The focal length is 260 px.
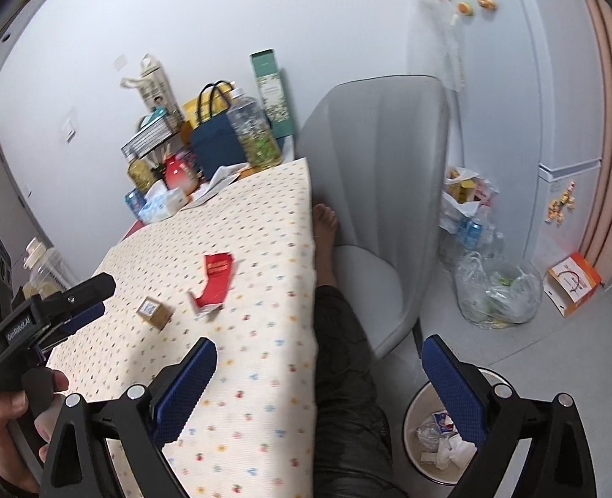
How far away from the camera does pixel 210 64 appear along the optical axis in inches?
31.19

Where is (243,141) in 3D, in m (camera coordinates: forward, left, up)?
(0.609, 0.160, 0.272)

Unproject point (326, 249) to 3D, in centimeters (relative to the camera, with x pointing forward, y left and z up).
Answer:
(64.6, -5.0, 0.0)

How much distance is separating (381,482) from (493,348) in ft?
2.705

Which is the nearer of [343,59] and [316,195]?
[316,195]

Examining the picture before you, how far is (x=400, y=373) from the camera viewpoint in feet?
2.710

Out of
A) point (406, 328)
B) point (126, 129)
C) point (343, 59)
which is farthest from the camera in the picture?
point (126, 129)

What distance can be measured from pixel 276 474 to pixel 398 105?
0.594m

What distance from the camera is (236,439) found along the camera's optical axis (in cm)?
16.5

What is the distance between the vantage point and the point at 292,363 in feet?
0.726

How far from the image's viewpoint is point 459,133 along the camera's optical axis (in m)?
0.949

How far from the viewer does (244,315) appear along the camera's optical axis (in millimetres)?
274

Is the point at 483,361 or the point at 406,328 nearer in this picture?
the point at 406,328

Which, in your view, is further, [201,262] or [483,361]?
[483,361]

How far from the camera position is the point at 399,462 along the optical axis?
574 mm

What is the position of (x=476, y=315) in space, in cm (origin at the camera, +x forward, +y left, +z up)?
(81.3, -65.1, -24.7)

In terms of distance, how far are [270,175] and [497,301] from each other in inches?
33.01

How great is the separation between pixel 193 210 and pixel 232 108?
0.271m

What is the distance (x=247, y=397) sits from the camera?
194mm

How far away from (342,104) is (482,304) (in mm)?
816

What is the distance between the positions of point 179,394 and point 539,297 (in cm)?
96.2

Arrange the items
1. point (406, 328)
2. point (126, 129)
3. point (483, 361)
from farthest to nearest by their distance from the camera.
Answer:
point (126, 129), point (483, 361), point (406, 328)

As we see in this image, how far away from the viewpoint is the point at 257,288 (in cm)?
30.2
